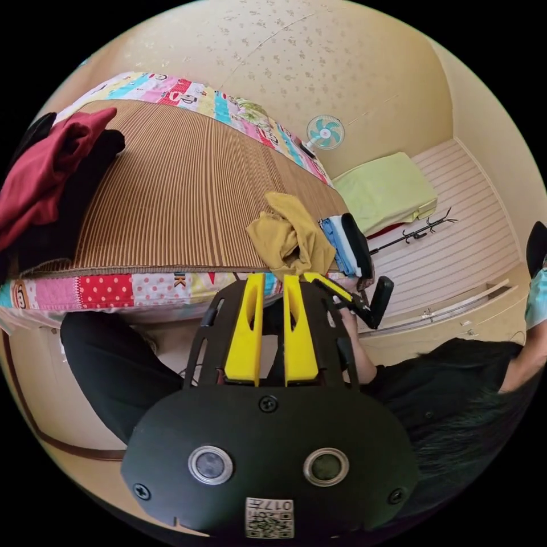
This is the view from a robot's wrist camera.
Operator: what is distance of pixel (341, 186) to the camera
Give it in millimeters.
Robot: About 2209 millimeters.
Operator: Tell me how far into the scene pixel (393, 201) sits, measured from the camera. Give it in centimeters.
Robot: About 176.8 centimeters.
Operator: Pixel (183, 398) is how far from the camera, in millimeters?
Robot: About 45 millimeters.
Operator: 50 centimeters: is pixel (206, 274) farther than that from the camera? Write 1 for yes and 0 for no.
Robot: 0
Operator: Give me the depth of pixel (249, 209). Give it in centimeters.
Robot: About 52.8 centimeters.
